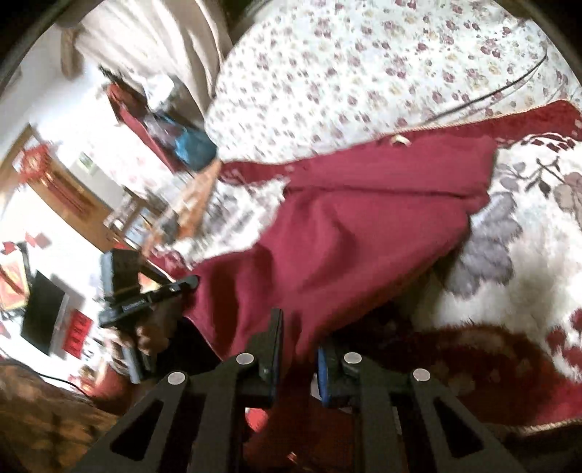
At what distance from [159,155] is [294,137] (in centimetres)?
90.6

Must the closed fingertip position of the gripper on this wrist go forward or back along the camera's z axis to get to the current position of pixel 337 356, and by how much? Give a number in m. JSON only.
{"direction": "back", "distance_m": 0.046}

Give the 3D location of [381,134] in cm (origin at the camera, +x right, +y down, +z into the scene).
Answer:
(21.6, -29.9, 45.3)

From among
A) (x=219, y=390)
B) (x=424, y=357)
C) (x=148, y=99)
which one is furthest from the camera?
(x=148, y=99)

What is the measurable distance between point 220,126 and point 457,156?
0.958m

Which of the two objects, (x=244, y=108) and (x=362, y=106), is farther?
(x=244, y=108)

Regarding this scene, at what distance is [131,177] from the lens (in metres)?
1.352

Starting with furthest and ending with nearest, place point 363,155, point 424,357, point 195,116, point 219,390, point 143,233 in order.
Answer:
point 143,233, point 195,116, point 363,155, point 424,357, point 219,390

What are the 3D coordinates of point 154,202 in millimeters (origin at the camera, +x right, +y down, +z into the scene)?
(-1089, -433, 1498)

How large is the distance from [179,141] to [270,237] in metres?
1.029

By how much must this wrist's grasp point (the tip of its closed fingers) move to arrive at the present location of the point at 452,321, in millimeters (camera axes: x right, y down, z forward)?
(138, 19, 24)

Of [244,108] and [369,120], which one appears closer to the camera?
[369,120]

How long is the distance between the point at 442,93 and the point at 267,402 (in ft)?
1.819

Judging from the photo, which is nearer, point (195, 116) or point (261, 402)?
point (261, 402)

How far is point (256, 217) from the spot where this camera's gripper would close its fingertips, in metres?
0.414

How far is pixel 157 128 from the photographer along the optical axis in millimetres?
905

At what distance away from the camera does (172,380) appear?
0.062 metres

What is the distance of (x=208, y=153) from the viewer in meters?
1.110

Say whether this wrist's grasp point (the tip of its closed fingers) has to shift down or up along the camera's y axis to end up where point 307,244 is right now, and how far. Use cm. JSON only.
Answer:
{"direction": "up", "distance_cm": 5.3}

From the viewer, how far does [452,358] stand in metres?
0.136

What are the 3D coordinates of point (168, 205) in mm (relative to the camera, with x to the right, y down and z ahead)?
(-994, -416, 1573)

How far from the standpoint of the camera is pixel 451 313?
158 mm

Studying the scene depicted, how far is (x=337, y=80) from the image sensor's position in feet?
1.438

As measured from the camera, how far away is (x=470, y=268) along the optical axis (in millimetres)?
164

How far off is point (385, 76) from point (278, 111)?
38.3cm

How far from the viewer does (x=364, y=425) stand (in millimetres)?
46

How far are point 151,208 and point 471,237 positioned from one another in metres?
1.830
